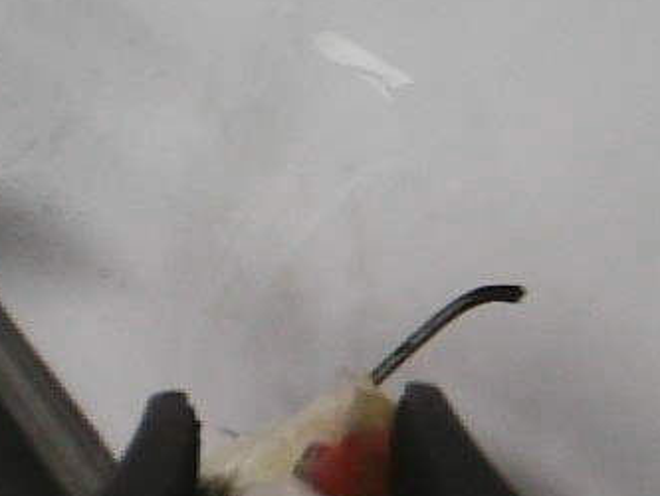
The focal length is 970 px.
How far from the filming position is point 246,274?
23.5 cm

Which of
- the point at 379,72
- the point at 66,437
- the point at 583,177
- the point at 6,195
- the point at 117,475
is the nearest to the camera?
the point at 117,475

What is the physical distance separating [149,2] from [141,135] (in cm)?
3.6

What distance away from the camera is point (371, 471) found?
0.094m

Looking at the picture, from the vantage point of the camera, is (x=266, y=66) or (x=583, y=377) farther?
(x=266, y=66)

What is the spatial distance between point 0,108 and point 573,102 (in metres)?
0.192

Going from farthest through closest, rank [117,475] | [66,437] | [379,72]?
[66,437]
[379,72]
[117,475]

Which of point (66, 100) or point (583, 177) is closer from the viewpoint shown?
point (583, 177)

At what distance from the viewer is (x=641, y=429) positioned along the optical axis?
179 millimetres

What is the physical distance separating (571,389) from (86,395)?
0.142m

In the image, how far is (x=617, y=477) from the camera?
0.595ft

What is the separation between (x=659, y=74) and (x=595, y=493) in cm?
7.7

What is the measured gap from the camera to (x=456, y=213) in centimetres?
20.0

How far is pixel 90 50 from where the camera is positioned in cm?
27.5

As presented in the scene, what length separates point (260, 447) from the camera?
0.099 metres

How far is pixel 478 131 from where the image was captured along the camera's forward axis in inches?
7.76

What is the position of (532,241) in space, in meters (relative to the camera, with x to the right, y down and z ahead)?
(0.039, -0.001, 0.190)

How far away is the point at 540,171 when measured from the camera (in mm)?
189

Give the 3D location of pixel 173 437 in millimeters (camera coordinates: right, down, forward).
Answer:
(-17, 20, 106)

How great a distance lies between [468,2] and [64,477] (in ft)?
0.549

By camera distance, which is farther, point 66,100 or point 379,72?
point 66,100

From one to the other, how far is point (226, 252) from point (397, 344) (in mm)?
53

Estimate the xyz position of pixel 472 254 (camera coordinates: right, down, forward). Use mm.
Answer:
(29, 1, 198)
